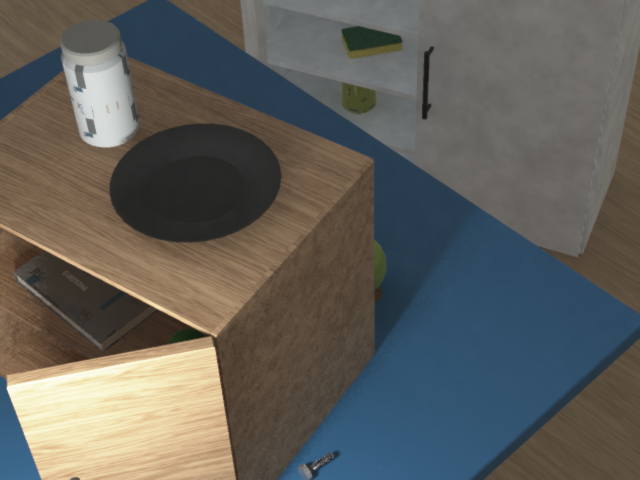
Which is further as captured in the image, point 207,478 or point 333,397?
point 333,397

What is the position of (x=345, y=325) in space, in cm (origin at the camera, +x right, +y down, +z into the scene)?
(2.8, 9.4, 130.1)

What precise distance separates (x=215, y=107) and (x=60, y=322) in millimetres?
281

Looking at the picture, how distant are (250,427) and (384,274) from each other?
0.342m

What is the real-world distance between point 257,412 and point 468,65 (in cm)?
124.7

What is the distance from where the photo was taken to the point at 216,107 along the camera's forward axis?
4.128ft

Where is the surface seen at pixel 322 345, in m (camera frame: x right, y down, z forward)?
(0.003, 0.112, 1.267)

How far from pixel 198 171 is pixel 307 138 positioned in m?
0.119

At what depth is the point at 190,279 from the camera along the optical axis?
3.582 feet

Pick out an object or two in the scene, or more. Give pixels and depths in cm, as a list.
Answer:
- jar [99,83]: 115.3 cm

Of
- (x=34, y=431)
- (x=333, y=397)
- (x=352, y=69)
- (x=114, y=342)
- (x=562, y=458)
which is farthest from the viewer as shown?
(x=352, y=69)

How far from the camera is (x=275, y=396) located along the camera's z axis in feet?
3.975

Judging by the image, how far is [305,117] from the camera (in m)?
1.723

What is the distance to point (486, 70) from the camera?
2.265 meters

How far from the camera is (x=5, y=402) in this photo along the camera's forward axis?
1.392 m

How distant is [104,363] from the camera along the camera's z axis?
1.028 meters

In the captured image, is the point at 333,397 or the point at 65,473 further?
the point at 333,397

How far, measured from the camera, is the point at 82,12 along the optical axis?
10.431 ft
